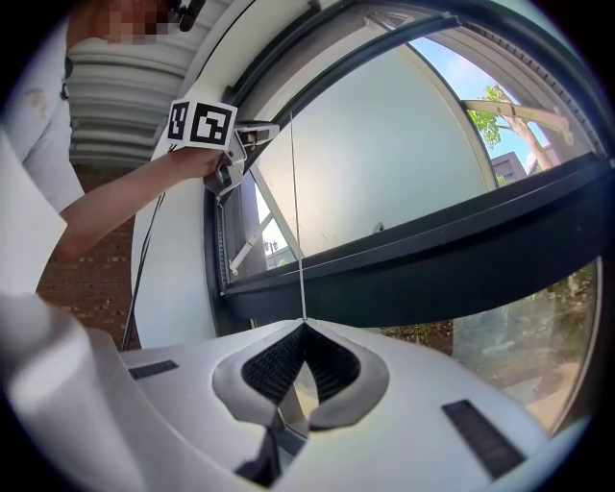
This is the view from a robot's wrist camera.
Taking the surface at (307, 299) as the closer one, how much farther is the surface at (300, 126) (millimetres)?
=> 269 mm
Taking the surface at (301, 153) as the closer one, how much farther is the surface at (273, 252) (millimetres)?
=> 167 mm
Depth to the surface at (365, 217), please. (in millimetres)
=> 486 mm
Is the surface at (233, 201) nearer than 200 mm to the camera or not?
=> no
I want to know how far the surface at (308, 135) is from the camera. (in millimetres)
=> 474 mm
